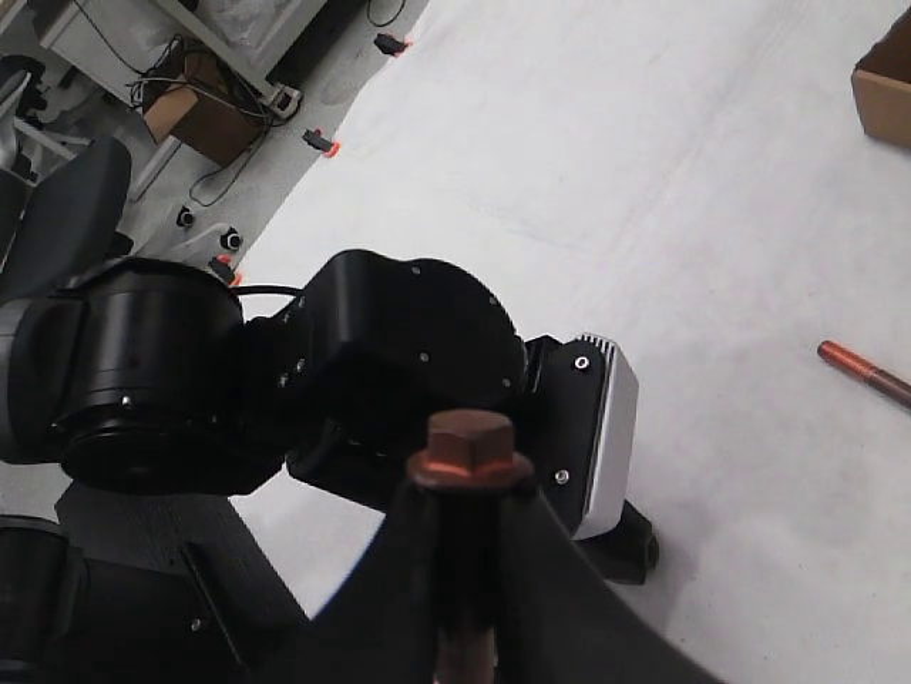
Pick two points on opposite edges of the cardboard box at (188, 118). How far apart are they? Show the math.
Real size ≈ 29.4 cm
Edges: (157, 142), (231, 85)
Size in the image = sqrt((231 - 157)^2 + (142 - 85)^2) = 93 px
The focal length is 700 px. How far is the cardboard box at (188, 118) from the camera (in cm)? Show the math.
Distance from the camera = focal length * real size / size in the image = 700 * 29.4 / 93 = 221.3 cm
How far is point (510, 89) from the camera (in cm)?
59.6
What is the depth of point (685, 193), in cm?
45.2
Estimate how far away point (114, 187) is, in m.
1.68
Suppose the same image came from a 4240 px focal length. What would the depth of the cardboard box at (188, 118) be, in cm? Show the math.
Distance from the camera = focal length * real size / size in the image = 4240 * 29.4 / 93 = 1340.4 cm
